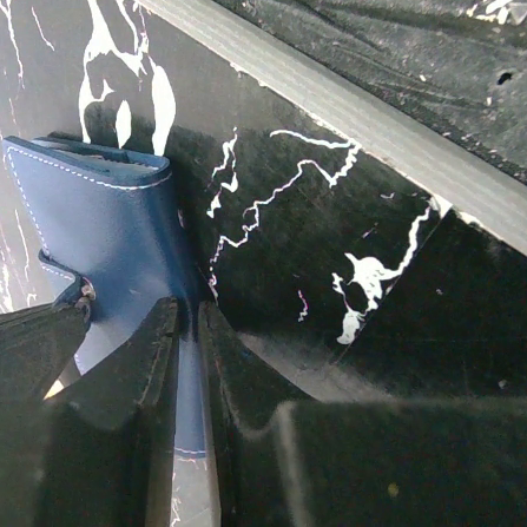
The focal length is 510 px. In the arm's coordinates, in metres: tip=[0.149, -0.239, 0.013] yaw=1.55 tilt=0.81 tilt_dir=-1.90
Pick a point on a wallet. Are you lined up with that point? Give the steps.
Wallet: pixel (96, 188)
Going straight down, the gripper lands at: (199, 301)
Gap right in the image ≈ -0.024 m
Gap up in the image ≈ 0.036 m
Image right, in the arm's axes = (cos(yaw), sin(yaw)) = (cos(1.55), sin(1.55)) = (0.021, 1.000)
Image up, in the arm's axes = (-sin(yaw), cos(yaw)) = (-1.000, 0.021)
Move = gap right × image right + gap up × image up = -0.024 × (0.021, 1.000) + 0.036 × (-1.000, 0.021) = (-0.037, -0.023) m
Target = tip + move = (0.149, -0.239) + (-0.037, -0.023) = (0.112, -0.262) m
Length of the move = √((-0.037)² + (-0.023)²) = 0.044 m
Lined up (within 0.02 m)? 0.044 ≥ 0.02, so no
